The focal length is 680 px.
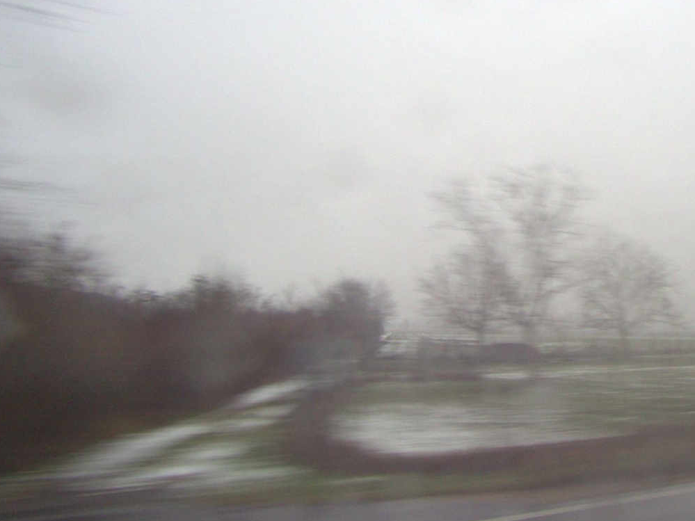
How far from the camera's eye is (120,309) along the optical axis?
15.0m

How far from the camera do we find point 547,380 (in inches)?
1058

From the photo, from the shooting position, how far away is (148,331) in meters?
17.5

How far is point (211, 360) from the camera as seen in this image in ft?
71.7

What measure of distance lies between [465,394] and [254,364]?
372 inches

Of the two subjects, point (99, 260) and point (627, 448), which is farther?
point (99, 260)

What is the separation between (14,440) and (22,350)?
1.41 m

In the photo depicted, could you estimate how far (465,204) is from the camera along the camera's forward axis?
28.3 meters

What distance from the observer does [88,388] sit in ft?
45.7

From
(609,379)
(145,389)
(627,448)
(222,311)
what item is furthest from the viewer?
(609,379)

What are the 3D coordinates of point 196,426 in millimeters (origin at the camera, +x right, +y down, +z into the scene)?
(-3190, 3470, 15422)

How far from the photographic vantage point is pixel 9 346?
1186 centimetres

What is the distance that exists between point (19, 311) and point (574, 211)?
69.3ft

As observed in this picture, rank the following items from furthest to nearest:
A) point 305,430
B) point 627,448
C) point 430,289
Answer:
1. point 430,289
2. point 305,430
3. point 627,448

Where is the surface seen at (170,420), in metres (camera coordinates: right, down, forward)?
(-4.02, 3.59, 16.62)

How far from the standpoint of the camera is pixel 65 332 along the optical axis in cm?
1332

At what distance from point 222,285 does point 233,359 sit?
370 cm

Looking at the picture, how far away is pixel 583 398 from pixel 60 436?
47.6 feet

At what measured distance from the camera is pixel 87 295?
14283 millimetres

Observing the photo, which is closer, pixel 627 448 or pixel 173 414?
pixel 627 448

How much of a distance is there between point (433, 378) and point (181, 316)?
40.0 feet

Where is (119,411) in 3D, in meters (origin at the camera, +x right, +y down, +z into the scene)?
(-4.71, 3.09, 15.36)

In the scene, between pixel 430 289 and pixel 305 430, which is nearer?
pixel 305 430
